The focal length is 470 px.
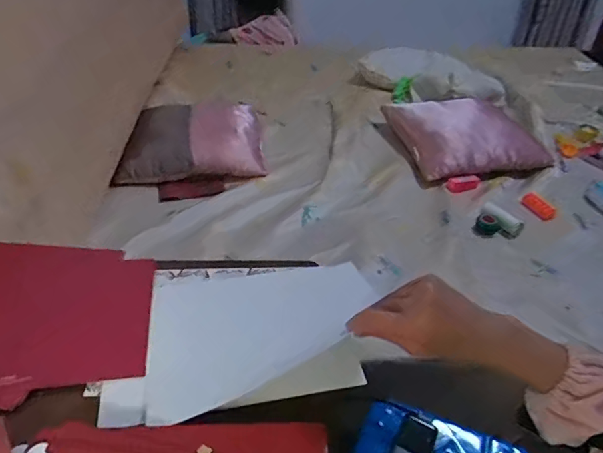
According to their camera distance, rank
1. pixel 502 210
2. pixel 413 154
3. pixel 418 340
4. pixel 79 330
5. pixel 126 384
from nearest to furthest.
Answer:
1. pixel 418 340
2. pixel 126 384
3. pixel 79 330
4. pixel 502 210
5. pixel 413 154

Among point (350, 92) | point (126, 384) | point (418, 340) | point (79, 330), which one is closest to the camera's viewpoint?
point (418, 340)

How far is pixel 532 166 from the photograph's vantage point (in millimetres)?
1428

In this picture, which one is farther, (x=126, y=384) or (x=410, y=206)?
(x=410, y=206)

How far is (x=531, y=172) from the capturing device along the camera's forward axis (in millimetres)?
1404

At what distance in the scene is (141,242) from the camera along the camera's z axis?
1.200 m

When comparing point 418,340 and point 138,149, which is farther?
point 138,149

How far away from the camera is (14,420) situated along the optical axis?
43.4 cm

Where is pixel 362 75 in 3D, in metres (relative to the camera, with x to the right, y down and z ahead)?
(0.263, -0.650, 2.018)

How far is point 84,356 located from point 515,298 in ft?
2.877

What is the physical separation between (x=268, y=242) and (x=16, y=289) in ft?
2.447

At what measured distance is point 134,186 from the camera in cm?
125.8

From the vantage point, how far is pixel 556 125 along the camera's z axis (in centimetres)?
178.5

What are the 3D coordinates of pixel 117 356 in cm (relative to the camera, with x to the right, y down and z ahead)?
(-19.3, 13.5, 49.0)

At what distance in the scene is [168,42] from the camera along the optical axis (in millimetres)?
1960

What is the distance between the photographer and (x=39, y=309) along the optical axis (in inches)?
20.72

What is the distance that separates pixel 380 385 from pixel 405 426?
7.6 cm

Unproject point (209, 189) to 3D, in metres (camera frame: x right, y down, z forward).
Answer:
(-0.261, -0.105, 1.333)

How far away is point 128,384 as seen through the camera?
46.4 centimetres

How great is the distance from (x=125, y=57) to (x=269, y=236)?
0.786m

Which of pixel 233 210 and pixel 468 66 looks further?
pixel 468 66

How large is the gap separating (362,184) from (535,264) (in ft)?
1.744

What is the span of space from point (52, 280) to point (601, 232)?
130.3 cm
